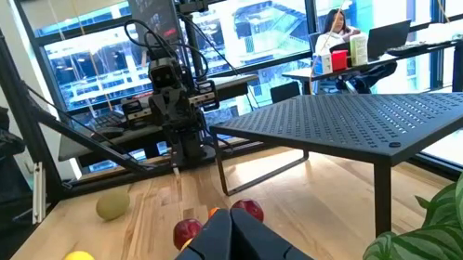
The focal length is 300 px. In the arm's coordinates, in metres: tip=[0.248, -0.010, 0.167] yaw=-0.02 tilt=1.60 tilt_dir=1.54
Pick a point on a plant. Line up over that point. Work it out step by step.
Plant: at (445, 252)
Going straight down, the gripper lands: below the image
Gap right in the image ~ 0.131 m
Gap up in the image ~ 0.073 m
Image right, in the arm's axes = (cos(yaw), sin(yaw)) = (cos(-0.02), sin(-0.02)) = (1.000, -0.020)
Image up, in the arm's axes = (-sin(yaw), cos(yaw)) = (0.020, 1.000)
Move = gap right * image right + gap up * image up = 0.131 * (1.000, -0.020) + 0.073 * (0.020, 1.000) = (0.132, 0.070) m
Target = tip + move = (0.248, -0.010) + (0.132, 0.070) = (0.380, 0.060) m
Distance to move = sqrt(0.132**2 + 0.070**2) = 0.149 m
Lined up before moving (within 0.02 m)? 0.149 >= 0.02, so no
